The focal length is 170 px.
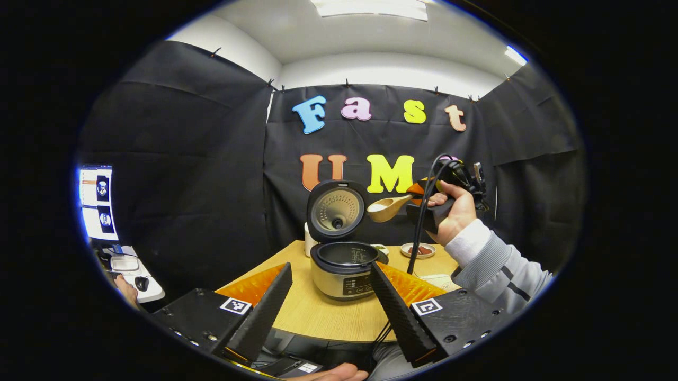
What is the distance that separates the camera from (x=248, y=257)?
89.2 cm

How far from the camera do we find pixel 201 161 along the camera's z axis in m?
0.618

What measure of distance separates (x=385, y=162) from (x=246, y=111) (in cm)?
102.6

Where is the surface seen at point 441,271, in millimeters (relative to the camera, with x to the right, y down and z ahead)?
(426, 370, 542)

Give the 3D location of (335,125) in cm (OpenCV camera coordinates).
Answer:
(-3.2, -55.4, 111.0)

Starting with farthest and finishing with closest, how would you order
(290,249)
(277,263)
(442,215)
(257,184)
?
(257,184)
(290,249)
(277,263)
(442,215)

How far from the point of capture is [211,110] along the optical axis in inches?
23.86

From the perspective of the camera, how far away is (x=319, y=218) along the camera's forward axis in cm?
54.4

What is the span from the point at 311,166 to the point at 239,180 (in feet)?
1.589

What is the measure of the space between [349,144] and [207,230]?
1075 mm

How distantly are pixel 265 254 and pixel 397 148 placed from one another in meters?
1.262

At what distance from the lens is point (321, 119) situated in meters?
1.106

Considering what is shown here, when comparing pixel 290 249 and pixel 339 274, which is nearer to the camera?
pixel 339 274

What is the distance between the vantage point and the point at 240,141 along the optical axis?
859mm

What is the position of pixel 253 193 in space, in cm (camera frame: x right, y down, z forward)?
(-55.0, -0.1, 97.8)

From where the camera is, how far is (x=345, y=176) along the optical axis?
111.6 centimetres

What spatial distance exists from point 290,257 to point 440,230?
675 millimetres

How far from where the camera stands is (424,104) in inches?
41.21

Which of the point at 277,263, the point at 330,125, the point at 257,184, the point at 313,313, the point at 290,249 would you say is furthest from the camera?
the point at 330,125

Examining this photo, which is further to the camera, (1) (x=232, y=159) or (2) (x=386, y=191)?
(2) (x=386, y=191)

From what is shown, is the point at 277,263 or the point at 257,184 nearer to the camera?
the point at 277,263

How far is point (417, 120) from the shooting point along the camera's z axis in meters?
1.067

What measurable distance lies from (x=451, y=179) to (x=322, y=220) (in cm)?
41.6
